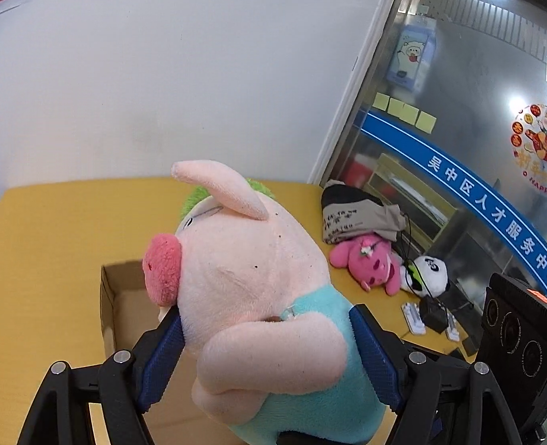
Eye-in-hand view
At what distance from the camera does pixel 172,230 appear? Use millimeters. About 610 millimeters
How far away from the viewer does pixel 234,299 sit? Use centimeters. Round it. About 10 centimeters
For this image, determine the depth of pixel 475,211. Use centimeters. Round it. About 65 centimeters
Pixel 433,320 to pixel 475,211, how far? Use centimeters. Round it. About 42 centimeters
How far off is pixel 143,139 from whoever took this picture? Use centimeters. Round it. About 70 centimeters
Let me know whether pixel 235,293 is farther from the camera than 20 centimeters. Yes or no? No
